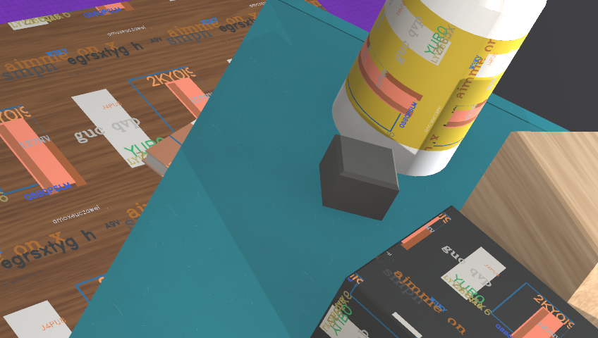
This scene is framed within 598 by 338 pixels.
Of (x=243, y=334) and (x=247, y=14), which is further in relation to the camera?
(x=247, y=14)

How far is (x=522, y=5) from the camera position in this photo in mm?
482

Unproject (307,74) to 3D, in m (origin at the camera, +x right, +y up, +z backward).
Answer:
(0.004, 0.042, -0.558)

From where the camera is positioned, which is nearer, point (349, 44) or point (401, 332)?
point (401, 332)

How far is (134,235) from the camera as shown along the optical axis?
445 mm

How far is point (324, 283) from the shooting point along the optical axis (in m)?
0.464

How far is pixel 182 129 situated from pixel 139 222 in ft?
1.821

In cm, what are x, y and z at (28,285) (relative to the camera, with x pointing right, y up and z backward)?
(-18.1, -7.8, -84.1)

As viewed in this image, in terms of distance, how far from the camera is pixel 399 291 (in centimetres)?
41.3

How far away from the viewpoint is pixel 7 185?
2.956 ft

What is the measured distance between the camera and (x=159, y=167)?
969 mm

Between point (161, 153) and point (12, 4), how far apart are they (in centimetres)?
128.4

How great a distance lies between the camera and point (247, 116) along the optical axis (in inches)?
20.47

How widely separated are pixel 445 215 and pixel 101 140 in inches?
22.16

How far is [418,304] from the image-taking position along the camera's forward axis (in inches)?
16.21

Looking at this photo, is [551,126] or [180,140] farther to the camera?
[180,140]

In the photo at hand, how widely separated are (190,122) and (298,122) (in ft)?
1.672
